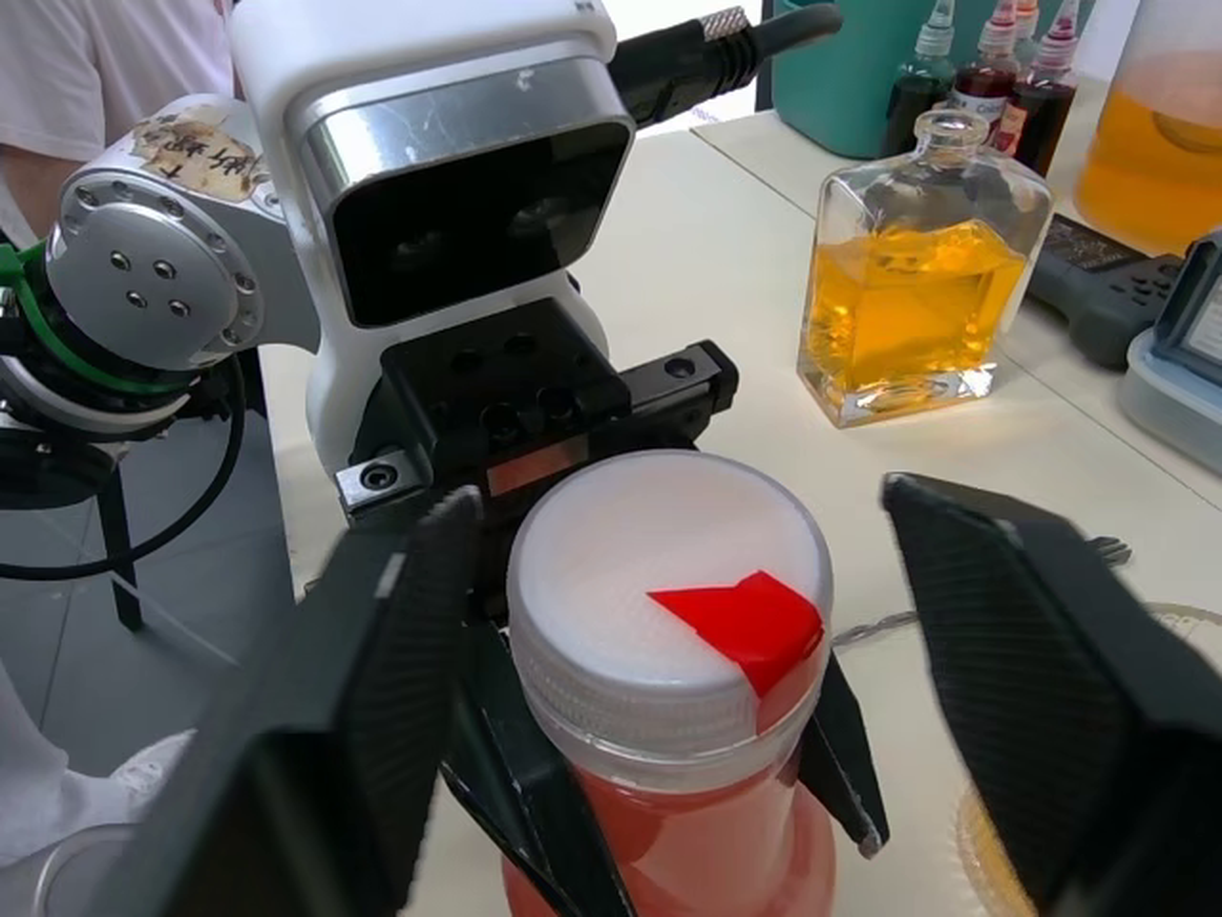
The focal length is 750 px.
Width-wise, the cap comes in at 1.3 inches.
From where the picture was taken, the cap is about 3.2 inches away.
